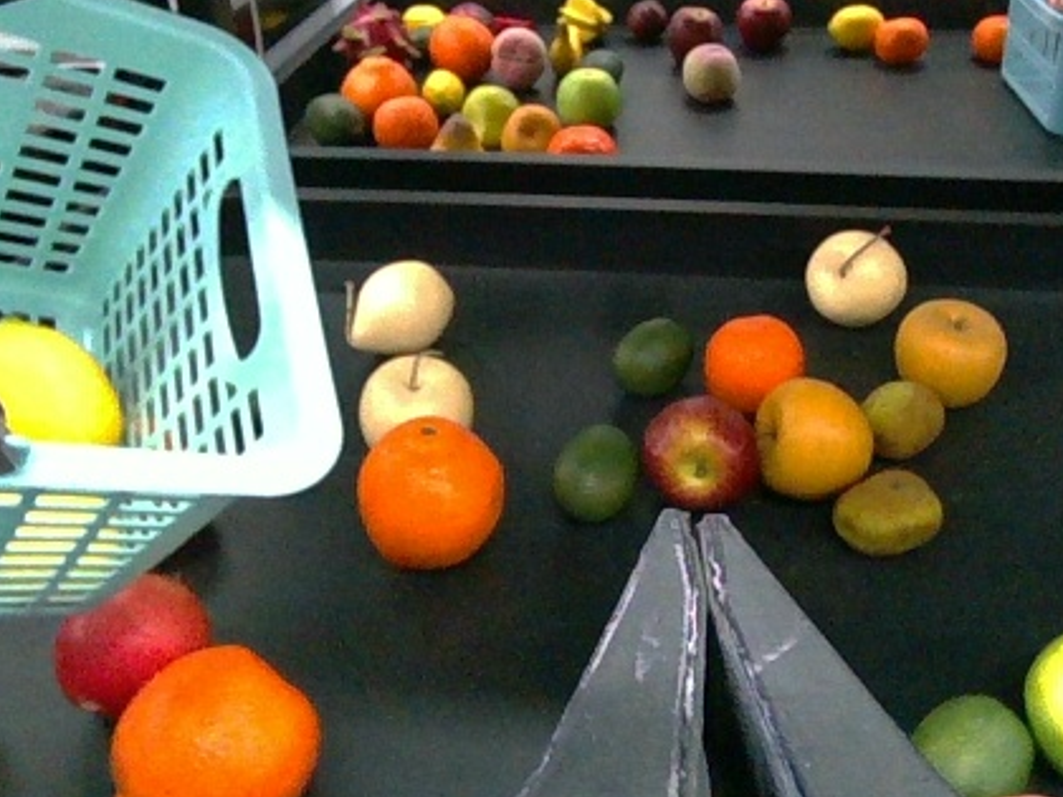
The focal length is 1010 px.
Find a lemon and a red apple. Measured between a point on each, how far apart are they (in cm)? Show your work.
Lemon: at (54, 388), depth ≈ 50.4 cm
Red apple: at (699, 449), depth ≈ 69.1 cm
Difference across the image ≈ 34.6 cm
Depth difference = 69.1 - 50.4 = 18.7 cm
Straight-line distance = √(difference across the image² + depth difference²) = √(34.6² + 18.7²) = 39.3 cm
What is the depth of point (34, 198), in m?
0.57
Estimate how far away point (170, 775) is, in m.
0.47
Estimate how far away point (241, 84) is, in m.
0.51
